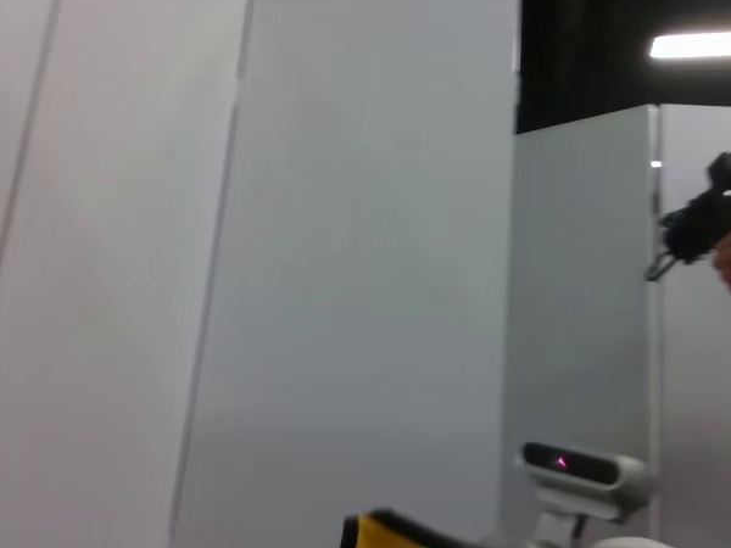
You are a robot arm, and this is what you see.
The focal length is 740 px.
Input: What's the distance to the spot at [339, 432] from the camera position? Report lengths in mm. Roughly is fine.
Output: Relative to the camera, the spot at [339, 432] sits at a depth of 902 mm.
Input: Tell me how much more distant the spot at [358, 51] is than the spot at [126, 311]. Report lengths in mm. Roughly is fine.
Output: The depth gap between the spot at [126, 311] and the farther spot at [358, 51] is 191 mm.
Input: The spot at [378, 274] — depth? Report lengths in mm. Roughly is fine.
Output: Looking through the camera, the spot at [378, 274] is about 940 mm away.
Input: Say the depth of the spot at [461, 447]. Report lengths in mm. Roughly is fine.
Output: The picture puts the spot at [461, 447] at a depth of 878 mm.
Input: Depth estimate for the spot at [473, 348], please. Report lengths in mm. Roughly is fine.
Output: The camera is separated from the spot at [473, 348] by 903 mm.
